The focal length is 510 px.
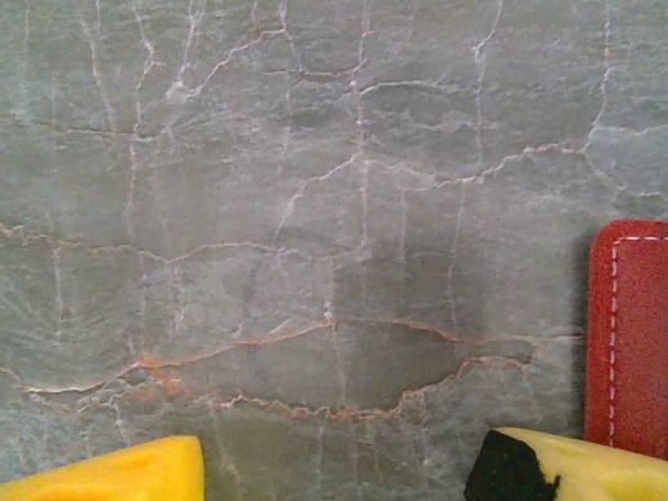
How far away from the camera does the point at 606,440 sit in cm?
8.3

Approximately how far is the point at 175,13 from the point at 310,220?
5.1cm

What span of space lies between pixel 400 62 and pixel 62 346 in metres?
0.086

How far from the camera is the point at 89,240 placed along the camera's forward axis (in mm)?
103

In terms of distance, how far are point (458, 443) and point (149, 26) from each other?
0.102 metres

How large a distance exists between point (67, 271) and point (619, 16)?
11.7 centimetres

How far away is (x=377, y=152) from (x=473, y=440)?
0.182 feet

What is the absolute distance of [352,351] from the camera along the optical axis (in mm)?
94

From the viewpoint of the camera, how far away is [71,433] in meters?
0.100

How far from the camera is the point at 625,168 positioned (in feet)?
0.296

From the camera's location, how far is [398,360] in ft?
0.304

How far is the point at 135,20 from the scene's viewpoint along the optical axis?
10.6 centimetres

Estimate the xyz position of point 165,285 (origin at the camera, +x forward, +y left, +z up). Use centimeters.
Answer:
(10.0, 3.3, -0.7)

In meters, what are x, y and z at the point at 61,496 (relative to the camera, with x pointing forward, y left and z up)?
(0.071, 0.038, -0.035)

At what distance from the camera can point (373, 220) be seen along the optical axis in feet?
0.313

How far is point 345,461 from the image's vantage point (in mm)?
92

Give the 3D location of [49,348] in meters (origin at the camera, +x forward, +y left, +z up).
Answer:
(0.102, 0.057, -0.020)

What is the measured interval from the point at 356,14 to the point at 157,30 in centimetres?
4.1
